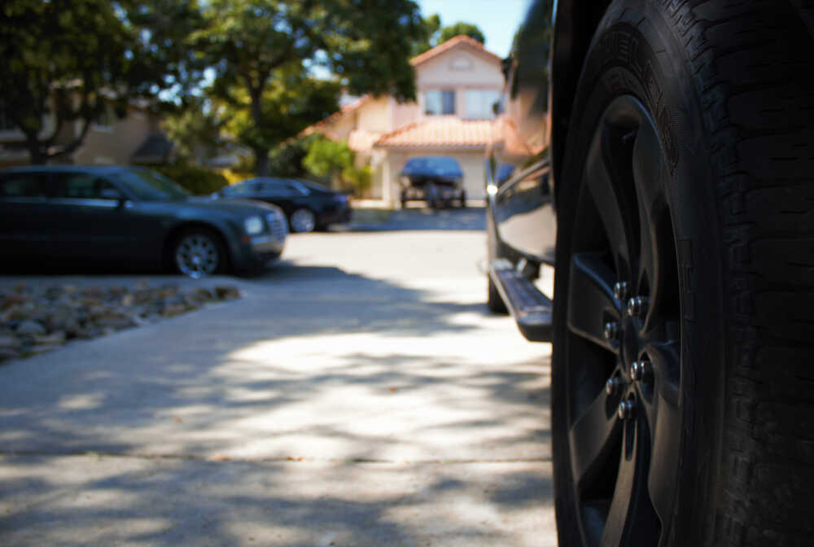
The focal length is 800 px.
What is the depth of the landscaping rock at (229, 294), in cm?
771.1
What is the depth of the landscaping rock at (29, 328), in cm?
535.2
